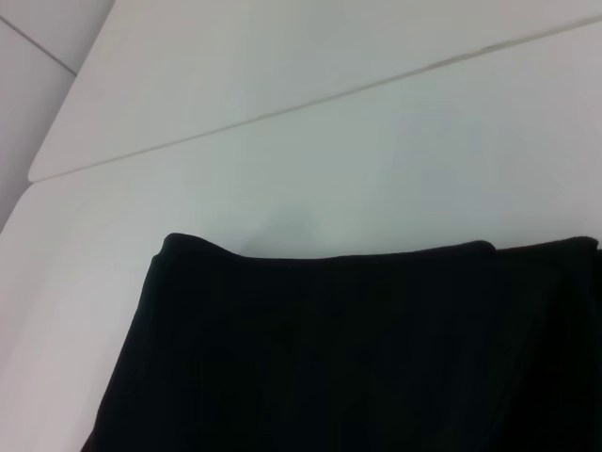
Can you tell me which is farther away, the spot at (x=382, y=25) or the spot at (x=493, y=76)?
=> the spot at (x=382, y=25)
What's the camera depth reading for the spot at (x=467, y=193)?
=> approx. 0.283 metres
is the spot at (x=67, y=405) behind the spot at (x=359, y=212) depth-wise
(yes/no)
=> yes
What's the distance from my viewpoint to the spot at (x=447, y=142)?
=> approx. 0.308 metres
